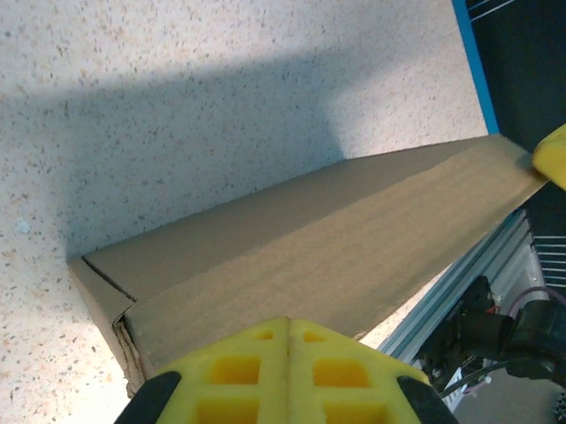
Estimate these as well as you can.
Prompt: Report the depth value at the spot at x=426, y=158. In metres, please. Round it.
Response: approximately 0.24 m

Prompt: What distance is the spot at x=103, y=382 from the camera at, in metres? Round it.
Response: approximately 0.24 m

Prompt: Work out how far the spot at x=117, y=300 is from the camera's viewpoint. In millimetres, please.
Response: approximately 133 mm

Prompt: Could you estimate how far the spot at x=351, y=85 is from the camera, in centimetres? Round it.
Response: approximately 40 cm

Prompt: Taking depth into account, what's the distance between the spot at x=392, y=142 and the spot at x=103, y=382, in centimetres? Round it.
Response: approximately 39 cm

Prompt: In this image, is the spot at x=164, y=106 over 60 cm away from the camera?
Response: no

